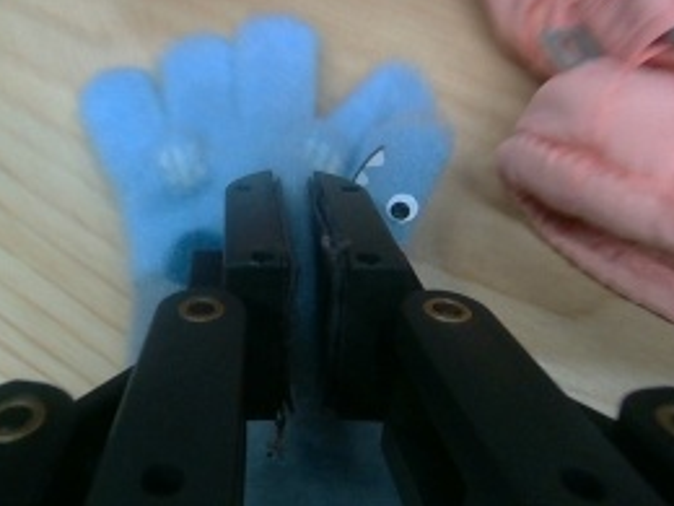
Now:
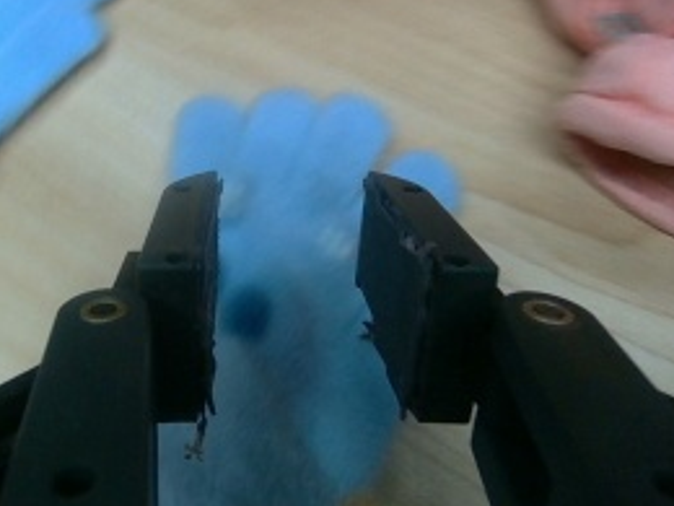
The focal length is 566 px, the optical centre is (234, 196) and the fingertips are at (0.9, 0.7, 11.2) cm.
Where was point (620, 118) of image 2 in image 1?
[568, 173]
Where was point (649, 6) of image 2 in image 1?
[605, 22]
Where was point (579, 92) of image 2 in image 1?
[520, 132]
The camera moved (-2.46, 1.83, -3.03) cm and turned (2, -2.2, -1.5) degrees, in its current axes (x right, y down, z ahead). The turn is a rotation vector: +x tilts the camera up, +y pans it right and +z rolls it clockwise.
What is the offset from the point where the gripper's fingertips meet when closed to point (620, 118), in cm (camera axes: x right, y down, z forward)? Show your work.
In image 1: (568, 173)
Lens distortion: small
Without the rotation = (568, 173) rotated by (-2, 2.2, 1.5) degrees = (598, 202)
Disparity in y = 202 - 118 = 84 px
Pixels from centre = 202 - 196 = 6 px
Depth = (focal length × move down - pixels from centre × move ahead) / disparity = (566 × 1.83 - 6 × (-3.03)) / 84 = (1035.78 - (-18.18)) / 84 = 1053.96 / 84 = 12.5 cm
Right of the camera = (x - centre x) × depth / focal length = (620 - 234) × 12.5 / 566 = 8.5 cm
Down from the camera = (y - centre y) × depth / focal length = (118 - 196) × 12.5 / 566 = -1.7 cm
Offset = (right, down, depth) - fingertips = (8.5, -1.7, 12.5) - (0.9, 0.7, 11.2) = (7.6, -2.4, 1.3) cm
Would the fingertips close on that exact spot? no
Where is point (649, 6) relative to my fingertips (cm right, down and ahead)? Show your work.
In image 1: (605, 22)
Lens distortion: small
Without the rotation = (605, 22) rotated by (-2, 2.2, 1.5) degrees = (637, 49)
Disparity in y = 49 - 6 = 43 px
Pixels from centre = 49 - 196 = -147 px
Depth = (focal length × move down - pixels from centre × move ahead) / disparity = (566 × 1.83 - (-147) × (-3.03)) / 43 = (1035.78 - 445.41) / 43 = 590.37 / 43 = 13.7 cm
Right of the camera = (x - centre x) × depth / focal length = (649 - 234) × 13.7 / 566 = 10.0 cm
Down from the camera = (y - centre y) × depth / focal length = (6 - 196) × 13.7 / 566 = -4.6 cm
Offset = (right, down, depth) - fingertips = (10.0, -4.6, 13.7) - (0.9, 0.7, 11.2) = (9.1, -5.3, 2.5) cm
Would the fingertips close on that exact spot? no
